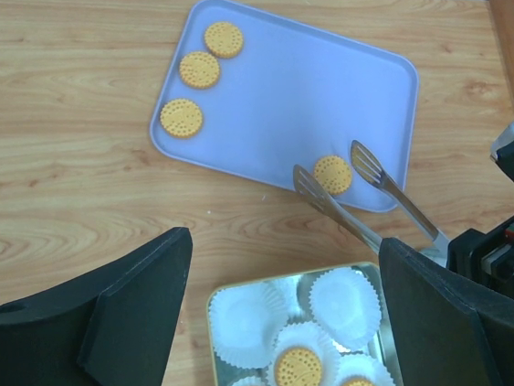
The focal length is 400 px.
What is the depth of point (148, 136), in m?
0.450
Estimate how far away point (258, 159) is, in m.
0.465
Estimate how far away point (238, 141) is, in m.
0.466
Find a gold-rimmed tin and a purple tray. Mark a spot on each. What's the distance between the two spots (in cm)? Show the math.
Gold-rimmed tin: pixel (211, 335), depth ≈ 38.1 cm
Purple tray: pixel (302, 86), depth ≈ 50.0 cm
Offset in the image plane ≈ 28.8 cm
Depth offset = 50.0 - 38.1 = 11.9 cm
Straight-line distance = √(offset in the image plane² + depth offset²) = √(28.8² + 11.9²) = 31.2 cm
